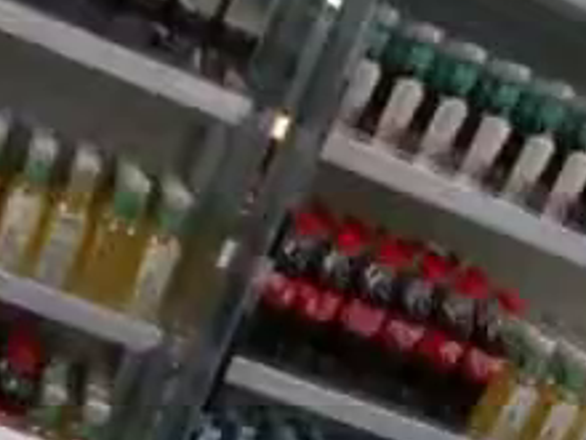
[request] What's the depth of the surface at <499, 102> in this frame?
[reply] 146 cm
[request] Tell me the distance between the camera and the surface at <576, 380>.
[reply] 151 cm
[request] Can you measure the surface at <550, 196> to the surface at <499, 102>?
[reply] 17 cm
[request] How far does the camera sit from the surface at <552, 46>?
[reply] 171 cm
